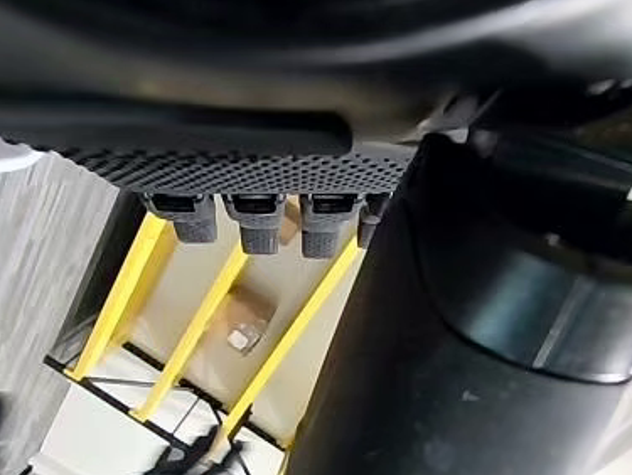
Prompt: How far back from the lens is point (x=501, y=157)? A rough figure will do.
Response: 0.06 metres

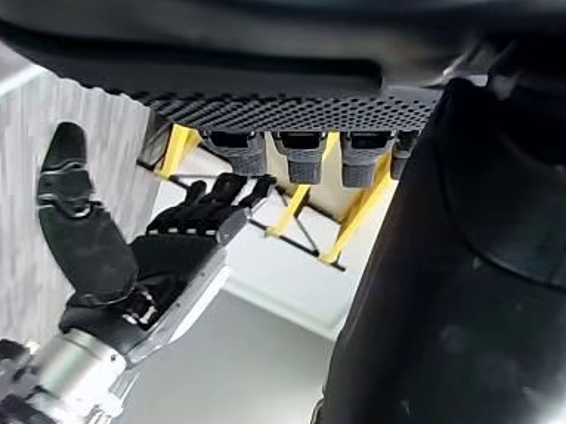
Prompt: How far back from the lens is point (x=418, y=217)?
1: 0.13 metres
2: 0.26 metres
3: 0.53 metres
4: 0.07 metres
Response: 4

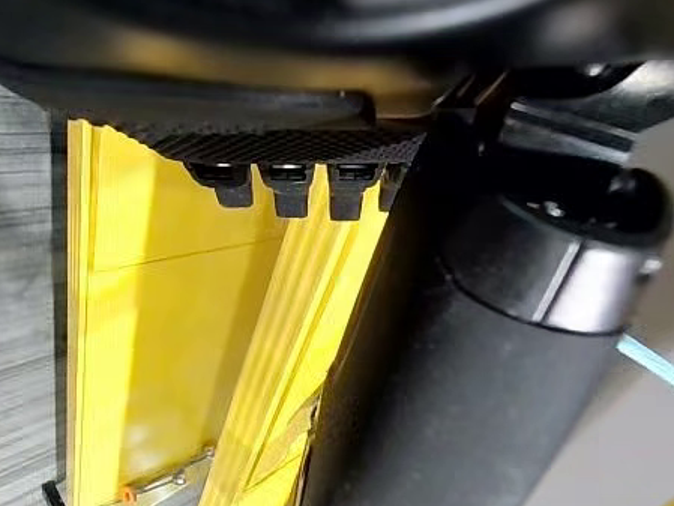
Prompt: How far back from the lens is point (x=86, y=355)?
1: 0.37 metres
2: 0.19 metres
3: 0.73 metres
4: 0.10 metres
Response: 3

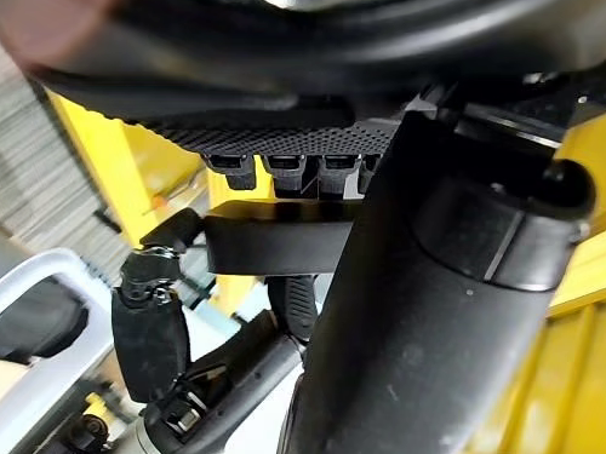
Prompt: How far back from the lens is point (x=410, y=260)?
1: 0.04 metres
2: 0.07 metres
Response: 2

